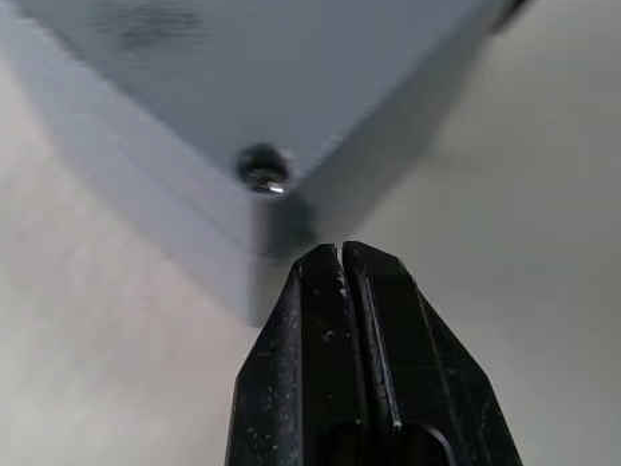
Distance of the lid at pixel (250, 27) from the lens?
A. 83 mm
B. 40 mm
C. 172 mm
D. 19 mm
A.
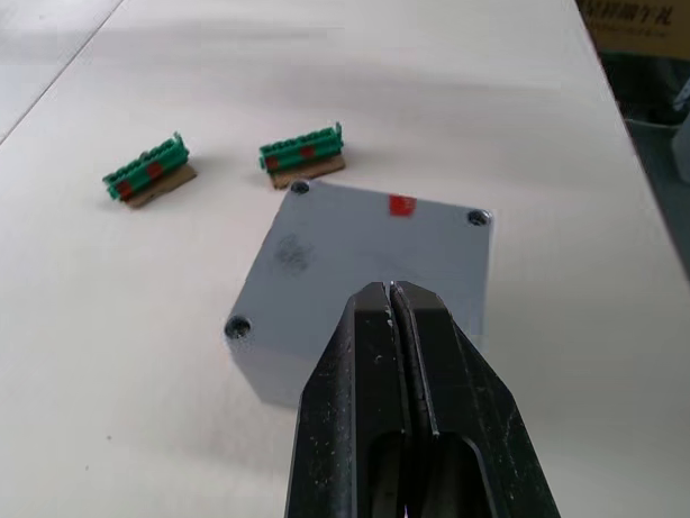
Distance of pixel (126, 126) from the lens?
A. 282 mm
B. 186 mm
A.
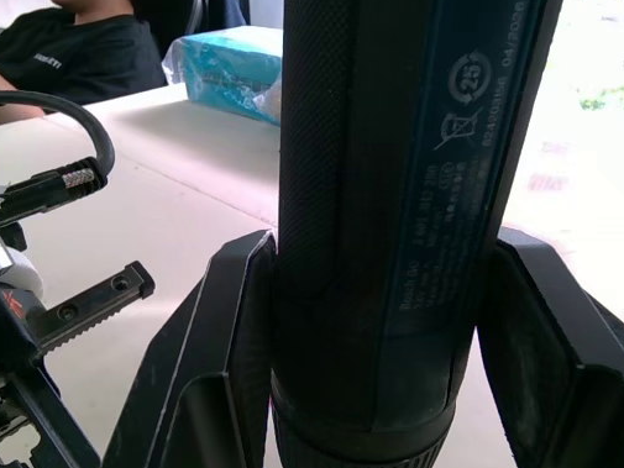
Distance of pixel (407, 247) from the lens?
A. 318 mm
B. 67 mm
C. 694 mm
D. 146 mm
B.
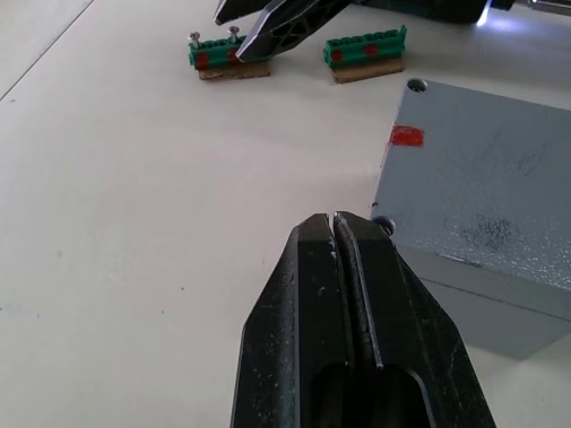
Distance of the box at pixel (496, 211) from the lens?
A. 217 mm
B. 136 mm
B.
